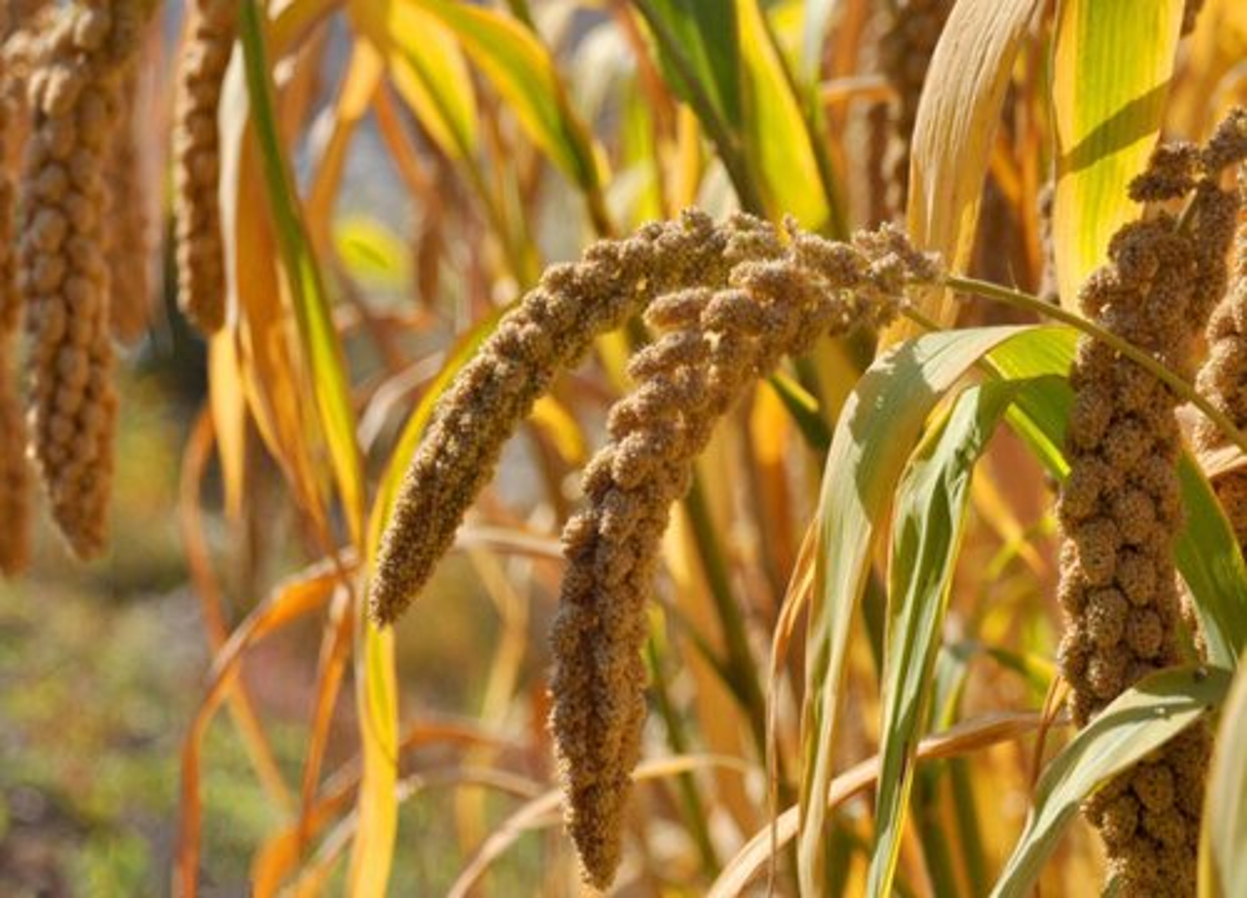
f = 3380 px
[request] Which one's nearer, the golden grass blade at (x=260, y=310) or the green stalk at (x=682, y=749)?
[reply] The golden grass blade
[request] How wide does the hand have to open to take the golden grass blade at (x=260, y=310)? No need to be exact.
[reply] 0.02 m
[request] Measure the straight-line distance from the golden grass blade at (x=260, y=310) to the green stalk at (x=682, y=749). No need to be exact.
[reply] 0.30 m
